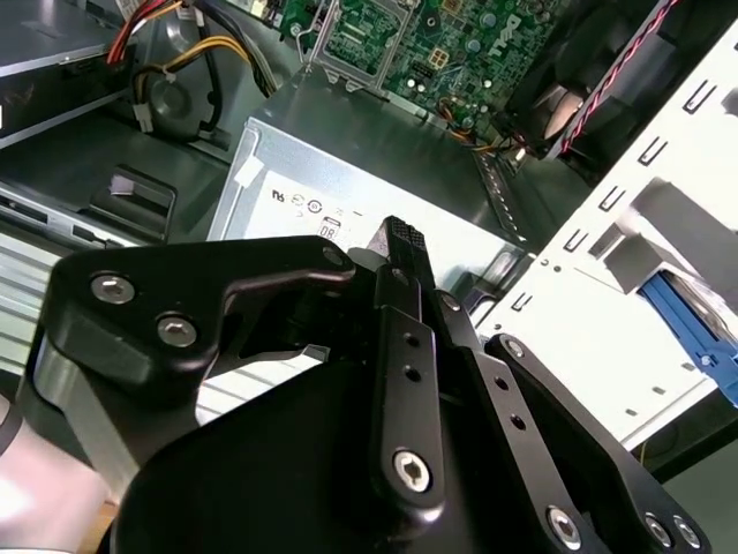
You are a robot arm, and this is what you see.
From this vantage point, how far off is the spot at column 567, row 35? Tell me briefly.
In camera coordinates, the spot at column 567, row 35 has a depth of 9.2 in.
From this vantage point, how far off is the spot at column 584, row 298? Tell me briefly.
In camera coordinates, the spot at column 584, row 298 has a depth of 16.5 in.
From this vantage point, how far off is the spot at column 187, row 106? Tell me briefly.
In camera coordinates, the spot at column 187, row 106 has a depth of 13.3 in.
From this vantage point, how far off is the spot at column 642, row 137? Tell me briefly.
In camera coordinates, the spot at column 642, row 137 has a depth of 6.7 in.
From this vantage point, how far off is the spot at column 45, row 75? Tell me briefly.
In camera coordinates, the spot at column 45, row 75 has a depth of 9.2 in.
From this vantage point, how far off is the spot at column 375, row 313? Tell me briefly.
In camera coordinates, the spot at column 375, row 313 has a depth of 4.0 in.
